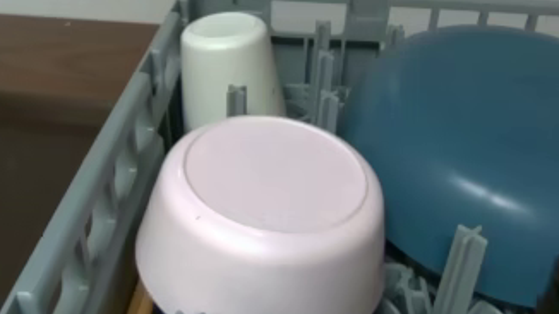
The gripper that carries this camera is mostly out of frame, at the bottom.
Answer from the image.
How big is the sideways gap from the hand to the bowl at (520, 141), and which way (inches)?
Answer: 4.9 right
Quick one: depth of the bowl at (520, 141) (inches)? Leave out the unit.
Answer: 10.5
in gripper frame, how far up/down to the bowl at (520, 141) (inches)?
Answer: 2.2 down
